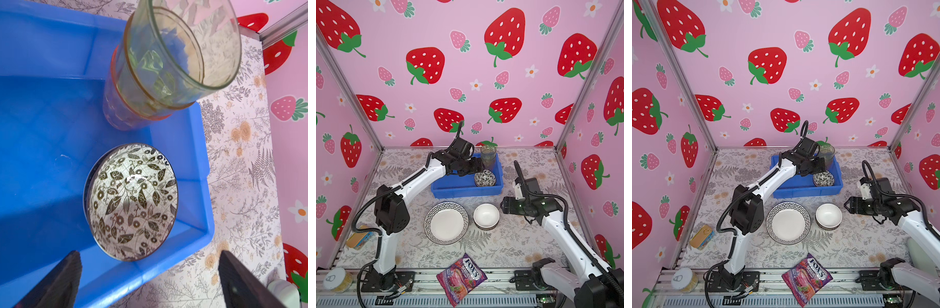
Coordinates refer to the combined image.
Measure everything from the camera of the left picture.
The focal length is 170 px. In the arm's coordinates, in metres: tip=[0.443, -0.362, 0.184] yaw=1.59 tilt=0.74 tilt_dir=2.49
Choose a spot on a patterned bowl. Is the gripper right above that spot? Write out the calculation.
Patterned bowl: pixel (134, 178)
Spot straight below the gripper: (98, 218)
Error right in the picture ≈ 0.052 m
Error up in the picture ≈ 0.042 m
Picture right, in the arm's axes = (cos(yaw), sin(yaw)) = (cos(1.59), sin(1.59)) = (-0.019, 1.000)
Picture up, in the arm's axes = (-sin(yaw), cos(yaw)) = (-1.000, -0.019)
Move = error right × picture right + error up × picture up = 0.052 × (-0.019, 1.000) + 0.042 × (-1.000, -0.019) = (-0.043, 0.051) m
Goal = tip + move = (0.443, -0.362) + (-0.043, 0.051) = (0.400, -0.311) m
Distance to move = √((-0.043)² + 0.051²) = 0.067 m
Lined up (within 0.02 m)? 0.067 ≥ 0.02, so no
